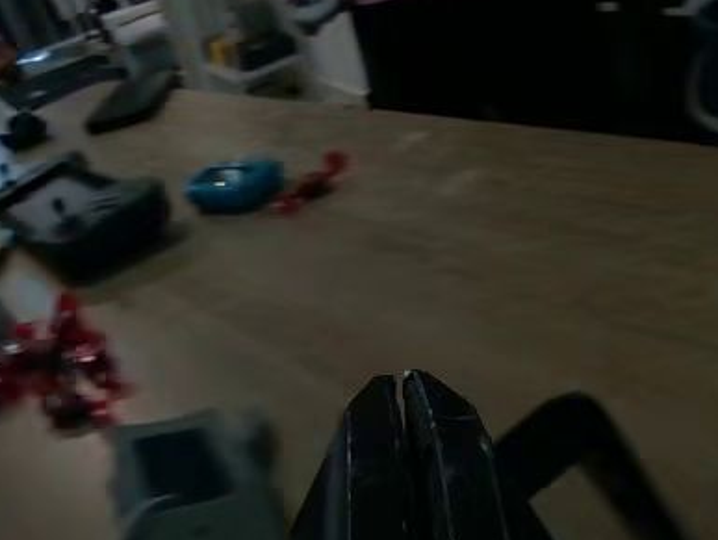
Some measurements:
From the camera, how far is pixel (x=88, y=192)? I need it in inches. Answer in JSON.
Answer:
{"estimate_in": 23.4}
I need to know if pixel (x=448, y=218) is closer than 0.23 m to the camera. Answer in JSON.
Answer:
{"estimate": false}
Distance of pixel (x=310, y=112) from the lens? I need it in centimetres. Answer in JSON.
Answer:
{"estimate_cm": 73.1}
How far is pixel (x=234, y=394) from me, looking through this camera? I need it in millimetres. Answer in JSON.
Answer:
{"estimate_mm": 359}
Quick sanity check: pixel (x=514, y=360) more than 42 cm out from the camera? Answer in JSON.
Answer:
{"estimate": false}
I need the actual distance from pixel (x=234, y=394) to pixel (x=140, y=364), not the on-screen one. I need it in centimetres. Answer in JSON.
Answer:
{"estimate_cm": 7.9}
